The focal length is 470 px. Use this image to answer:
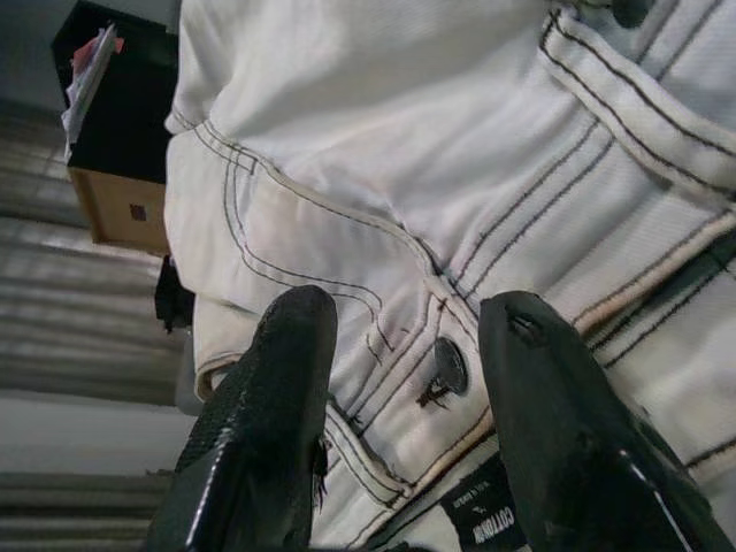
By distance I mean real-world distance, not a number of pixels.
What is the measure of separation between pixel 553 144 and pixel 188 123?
24.3cm

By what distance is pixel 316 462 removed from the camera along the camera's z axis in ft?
0.233

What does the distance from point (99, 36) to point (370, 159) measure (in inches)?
33.79

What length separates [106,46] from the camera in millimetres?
773

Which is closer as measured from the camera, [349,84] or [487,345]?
[487,345]

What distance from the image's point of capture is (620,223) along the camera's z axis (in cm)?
10.2

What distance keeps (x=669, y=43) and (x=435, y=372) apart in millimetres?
102

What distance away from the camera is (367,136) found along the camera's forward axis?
15.5cm

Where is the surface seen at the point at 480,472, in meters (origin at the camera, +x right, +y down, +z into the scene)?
(0.034, 0.062, 0.149)

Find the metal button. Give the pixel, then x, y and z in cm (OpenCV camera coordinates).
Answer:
[450,366], at (2.3, 2.7, 14.2)

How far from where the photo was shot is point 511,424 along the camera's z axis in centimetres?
8.4

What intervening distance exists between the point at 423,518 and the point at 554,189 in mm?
135

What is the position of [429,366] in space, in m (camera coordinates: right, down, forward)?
(0.018, 0.029, 0.150)

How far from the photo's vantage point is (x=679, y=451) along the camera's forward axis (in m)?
0.099

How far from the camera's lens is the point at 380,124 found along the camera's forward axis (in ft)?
0.481

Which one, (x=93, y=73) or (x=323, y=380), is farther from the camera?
(x=93, y=73)

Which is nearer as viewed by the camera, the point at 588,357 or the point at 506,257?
the point at 588,357

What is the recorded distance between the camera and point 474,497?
15.2cm
